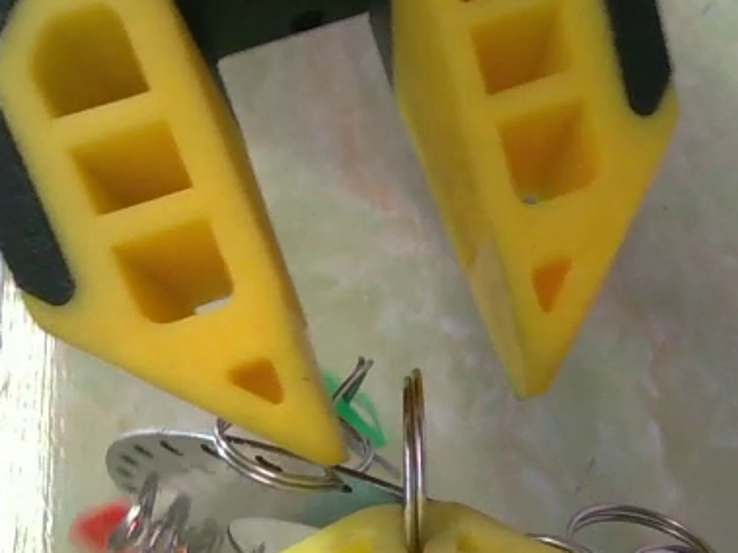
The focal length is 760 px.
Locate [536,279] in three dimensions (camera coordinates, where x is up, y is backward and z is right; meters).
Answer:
(0.000, -0.086, 0.019)

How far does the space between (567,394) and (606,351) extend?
2.7 centimetres

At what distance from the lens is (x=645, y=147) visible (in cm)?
8.5

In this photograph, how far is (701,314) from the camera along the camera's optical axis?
0.33m

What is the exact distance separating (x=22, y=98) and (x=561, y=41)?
0.06m

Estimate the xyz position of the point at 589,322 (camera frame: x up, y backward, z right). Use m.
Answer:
(-0.020, -0.327, 0.096)

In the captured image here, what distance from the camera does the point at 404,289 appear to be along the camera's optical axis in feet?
1.07

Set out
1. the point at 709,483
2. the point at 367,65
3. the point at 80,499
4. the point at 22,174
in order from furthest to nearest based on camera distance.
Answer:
the point at 367,65
the point at 709,483
the point at 80,499
the point at 22,174

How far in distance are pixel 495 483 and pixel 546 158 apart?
0.733ft

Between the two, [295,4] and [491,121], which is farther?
[295,4]

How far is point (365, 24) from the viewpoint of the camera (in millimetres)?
379

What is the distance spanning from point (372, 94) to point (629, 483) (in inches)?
8.20

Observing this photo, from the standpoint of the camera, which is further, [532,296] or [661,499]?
[661,499]

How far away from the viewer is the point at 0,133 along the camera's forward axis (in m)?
0.08

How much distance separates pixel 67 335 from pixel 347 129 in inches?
11.10

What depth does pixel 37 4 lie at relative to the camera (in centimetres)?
7.9

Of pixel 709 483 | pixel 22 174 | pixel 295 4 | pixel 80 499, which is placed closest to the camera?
pixel 22 174

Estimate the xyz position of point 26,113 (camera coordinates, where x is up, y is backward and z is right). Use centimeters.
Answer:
(1.7, -8.0, -3.6)

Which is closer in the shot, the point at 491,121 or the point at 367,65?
the point at 491,121

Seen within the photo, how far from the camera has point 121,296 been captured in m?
0.08

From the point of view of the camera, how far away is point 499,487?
0.971 ft

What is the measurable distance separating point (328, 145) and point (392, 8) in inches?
9.59

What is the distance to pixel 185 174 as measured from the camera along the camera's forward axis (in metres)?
0.09
